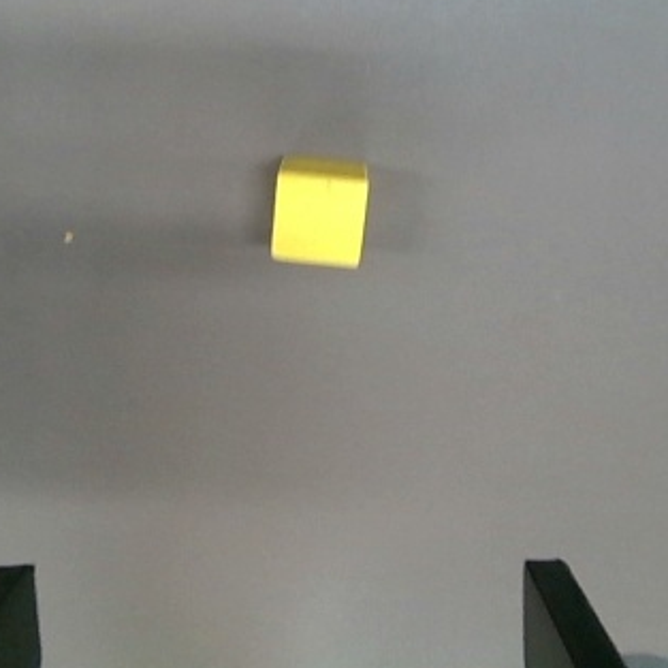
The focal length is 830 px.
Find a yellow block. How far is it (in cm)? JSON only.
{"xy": [316, 214], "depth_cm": 45.3}
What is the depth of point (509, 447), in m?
0.551
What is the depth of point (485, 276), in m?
0.512
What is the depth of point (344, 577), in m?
0.591
